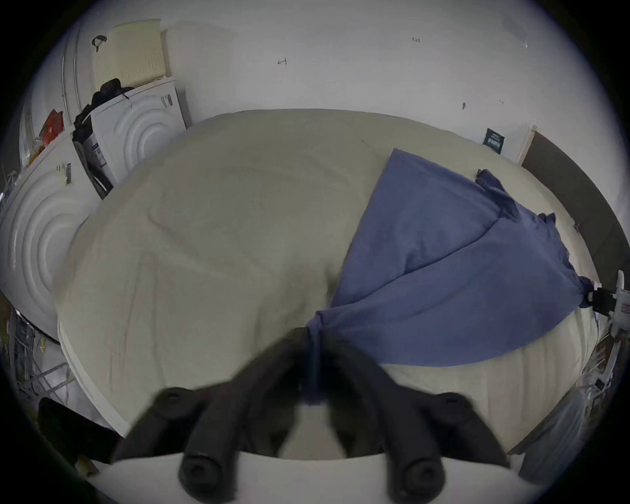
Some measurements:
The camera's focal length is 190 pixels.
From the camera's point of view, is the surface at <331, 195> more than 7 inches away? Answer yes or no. Yes
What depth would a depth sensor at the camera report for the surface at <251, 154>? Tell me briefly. The camera sees the surface at <251, 154> at a depth of 13.7 inches.
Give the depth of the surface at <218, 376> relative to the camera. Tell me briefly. Seen from the camera, the surface at <218, 376> lies at a depth of 4.8 inches.
